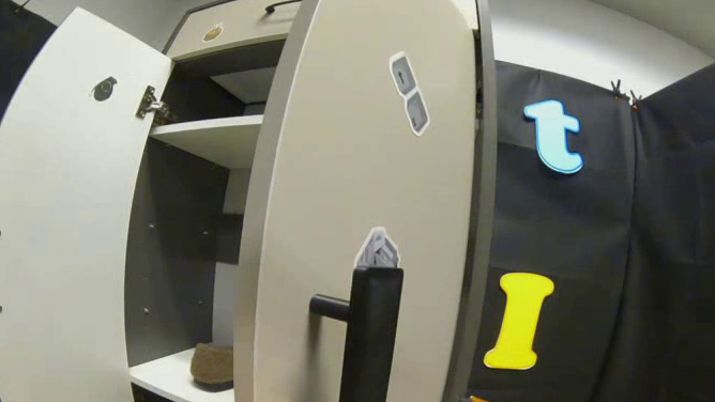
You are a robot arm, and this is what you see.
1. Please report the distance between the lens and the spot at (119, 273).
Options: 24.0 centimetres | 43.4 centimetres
43.4 centimetres
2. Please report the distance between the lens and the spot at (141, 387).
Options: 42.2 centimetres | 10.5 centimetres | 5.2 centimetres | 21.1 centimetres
42.2 centimetres
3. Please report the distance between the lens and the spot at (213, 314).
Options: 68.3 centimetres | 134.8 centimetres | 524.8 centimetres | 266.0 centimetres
68.3 centimetres
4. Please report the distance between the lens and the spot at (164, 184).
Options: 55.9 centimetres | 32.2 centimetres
55.9 centimetres
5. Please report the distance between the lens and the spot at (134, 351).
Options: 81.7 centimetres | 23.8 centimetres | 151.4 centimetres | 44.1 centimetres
44.1 centimetres
